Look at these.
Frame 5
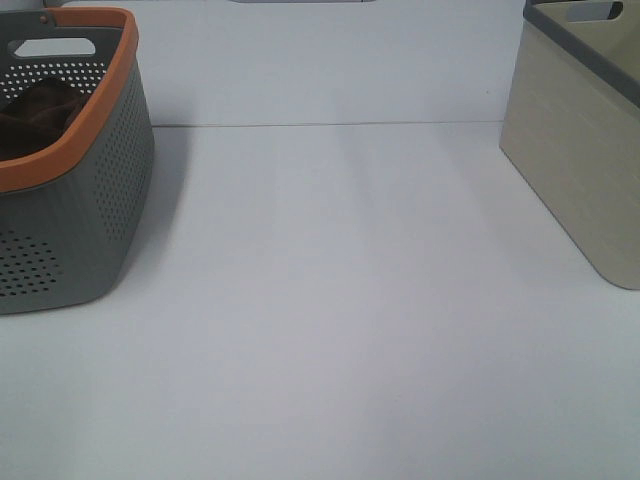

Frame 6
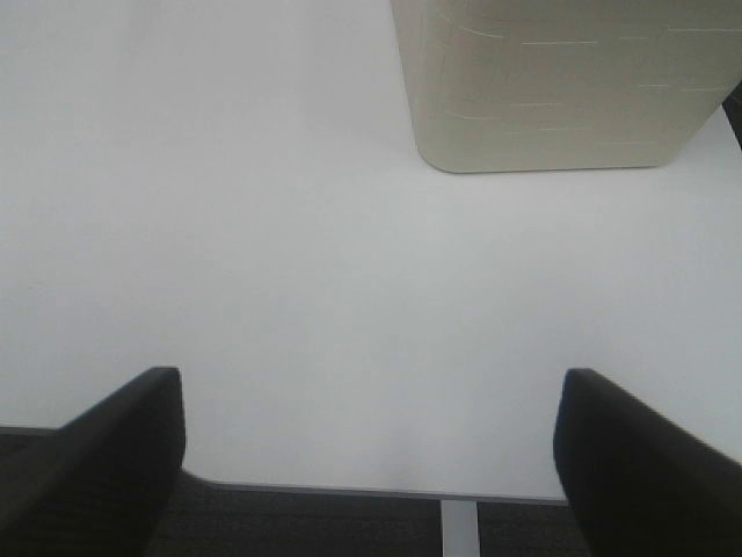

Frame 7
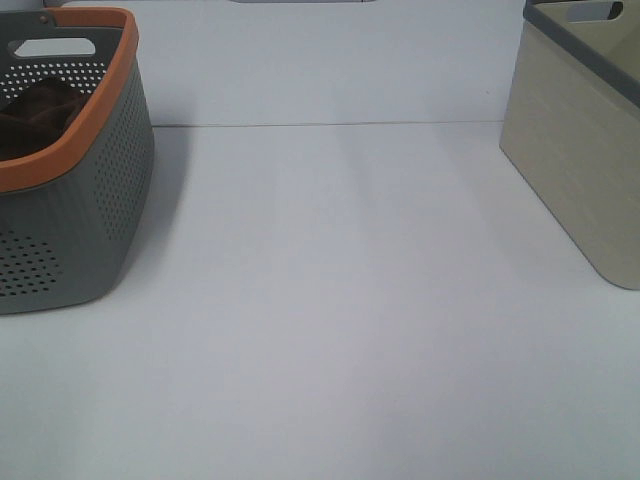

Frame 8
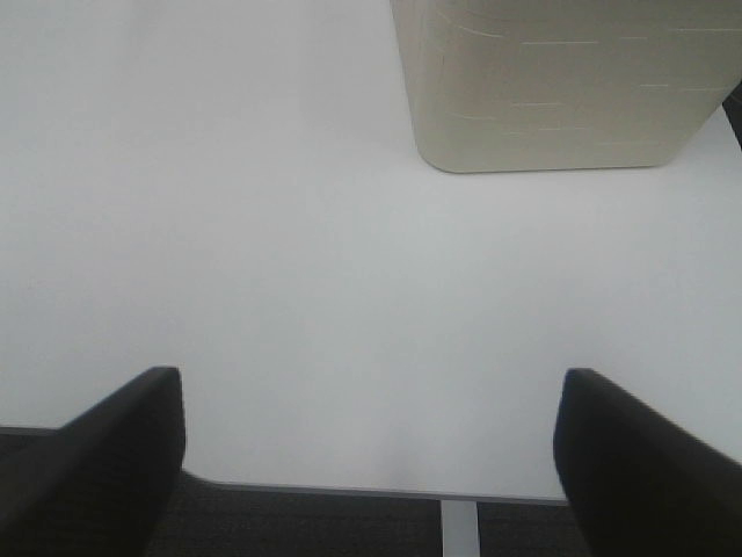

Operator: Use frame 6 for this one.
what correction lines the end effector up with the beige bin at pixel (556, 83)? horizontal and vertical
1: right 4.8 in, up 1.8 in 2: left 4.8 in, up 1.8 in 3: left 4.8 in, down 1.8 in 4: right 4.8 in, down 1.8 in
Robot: 1
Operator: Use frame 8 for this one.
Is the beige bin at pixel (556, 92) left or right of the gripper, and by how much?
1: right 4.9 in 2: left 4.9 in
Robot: 1
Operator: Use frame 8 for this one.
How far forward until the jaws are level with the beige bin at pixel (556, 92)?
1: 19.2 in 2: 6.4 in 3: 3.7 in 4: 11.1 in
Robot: 4
